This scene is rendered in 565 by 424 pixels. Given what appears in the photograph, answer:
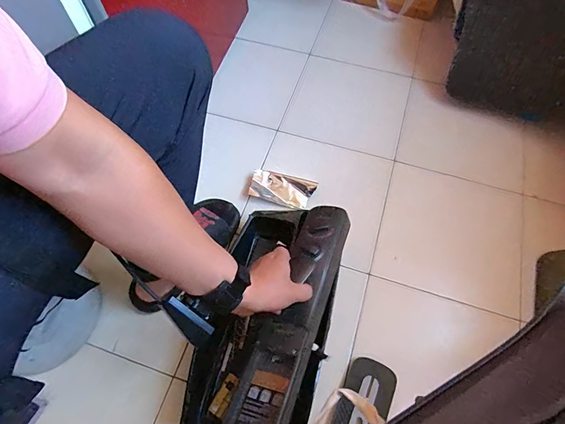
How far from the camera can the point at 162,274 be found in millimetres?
392

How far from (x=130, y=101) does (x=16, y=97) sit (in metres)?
0.172

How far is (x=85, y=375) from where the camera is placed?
2.133ft

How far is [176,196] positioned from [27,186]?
0.126 meters

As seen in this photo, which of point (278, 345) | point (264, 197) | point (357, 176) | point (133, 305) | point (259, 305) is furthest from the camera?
point (357, 176)

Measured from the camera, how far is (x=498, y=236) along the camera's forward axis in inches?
30.69

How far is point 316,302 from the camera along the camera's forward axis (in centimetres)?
52.9

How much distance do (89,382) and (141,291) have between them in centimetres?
18.6

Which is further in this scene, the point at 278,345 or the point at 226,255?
the point at 278,345

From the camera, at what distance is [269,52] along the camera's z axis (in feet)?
3.473

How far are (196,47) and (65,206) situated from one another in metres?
0.226

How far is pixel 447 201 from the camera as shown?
82.1cm

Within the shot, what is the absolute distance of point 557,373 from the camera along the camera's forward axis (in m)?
0.185

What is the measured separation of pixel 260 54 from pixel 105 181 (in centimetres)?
88.1

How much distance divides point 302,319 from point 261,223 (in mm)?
296

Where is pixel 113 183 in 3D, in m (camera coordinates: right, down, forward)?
(-0.147, -0.025, 0.312)

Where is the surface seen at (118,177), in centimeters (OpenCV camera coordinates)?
(-14.4, -3.0, 31.4)

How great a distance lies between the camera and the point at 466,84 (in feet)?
3.280

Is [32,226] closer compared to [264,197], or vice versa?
[32,226]

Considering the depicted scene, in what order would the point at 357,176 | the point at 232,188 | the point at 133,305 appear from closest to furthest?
the point at 133,305 < the point at 357,176 < the point at 232,188

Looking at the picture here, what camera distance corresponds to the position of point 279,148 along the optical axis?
0.938 meters

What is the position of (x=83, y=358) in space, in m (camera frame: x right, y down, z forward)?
(-0.367, 0.270, 0.661)
